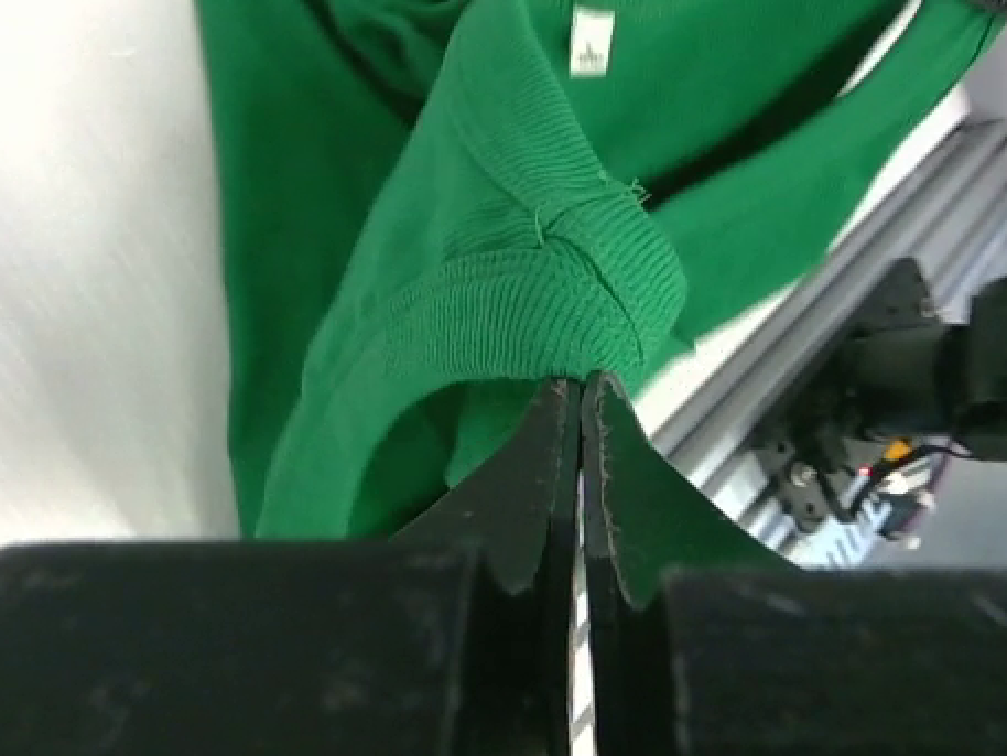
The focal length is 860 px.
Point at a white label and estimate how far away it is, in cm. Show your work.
Pixel: (591, 38)
Opposite edges: (585, 75), (594, 12)
Size in pixels = √((594 - 585)² + (75 - 12)²) = 64 px
Physical size ≈ 1.6 cm
Distance from the camera = focal length · physical size / size in pixels = 860 · 1.6 / 64 = 21.5 cm
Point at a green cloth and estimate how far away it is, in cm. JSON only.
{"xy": [448, 236], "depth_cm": 16.8}
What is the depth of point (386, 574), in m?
0.033
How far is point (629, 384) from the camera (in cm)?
15.2
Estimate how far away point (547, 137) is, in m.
0.170
